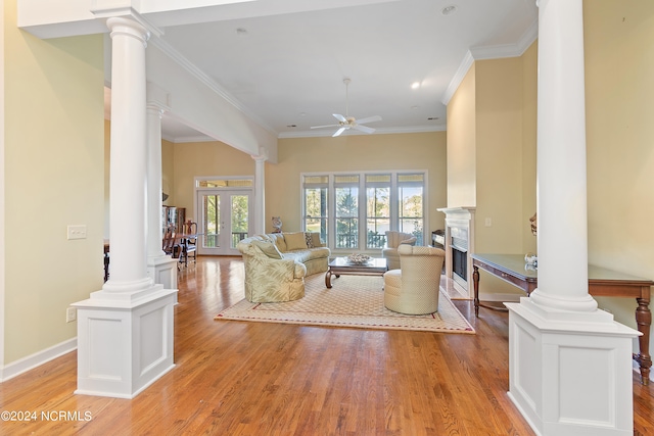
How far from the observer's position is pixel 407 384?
224 cm

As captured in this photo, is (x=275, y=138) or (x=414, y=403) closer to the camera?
(x=414, y=403)

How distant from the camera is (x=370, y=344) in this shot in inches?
116

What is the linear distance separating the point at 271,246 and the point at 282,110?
3.60 metres

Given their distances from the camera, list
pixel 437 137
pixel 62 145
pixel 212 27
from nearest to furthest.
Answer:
pixel 62 145, pixel 212 27, pixel 437 137

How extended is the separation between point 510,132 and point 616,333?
11.4 ft

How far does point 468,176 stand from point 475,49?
5.93ft

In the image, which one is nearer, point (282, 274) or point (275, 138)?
point (282, 274)

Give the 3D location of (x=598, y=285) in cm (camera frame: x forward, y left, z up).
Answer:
(226, -205, -51)

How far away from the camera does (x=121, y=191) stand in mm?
2195

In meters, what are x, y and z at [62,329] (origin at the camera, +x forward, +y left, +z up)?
(2.73, 2.40, -1.01)

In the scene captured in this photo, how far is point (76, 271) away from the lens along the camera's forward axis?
2828mm

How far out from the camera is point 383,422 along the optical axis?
1.83 meters

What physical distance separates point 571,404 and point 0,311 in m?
3.94

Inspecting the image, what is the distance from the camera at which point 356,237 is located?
27.7 feet

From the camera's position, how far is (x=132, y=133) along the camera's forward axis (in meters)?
2.21

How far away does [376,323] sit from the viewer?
137 inches

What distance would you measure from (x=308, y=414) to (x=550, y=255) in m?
1.78

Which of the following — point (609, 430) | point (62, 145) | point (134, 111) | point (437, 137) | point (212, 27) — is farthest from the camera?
point (437, 137)

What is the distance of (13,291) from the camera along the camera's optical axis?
7.78 ft

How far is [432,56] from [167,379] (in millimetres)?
5055

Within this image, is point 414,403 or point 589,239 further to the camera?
point 589,239

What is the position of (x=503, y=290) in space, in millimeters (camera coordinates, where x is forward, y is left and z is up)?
(4359, -2560, -1054)
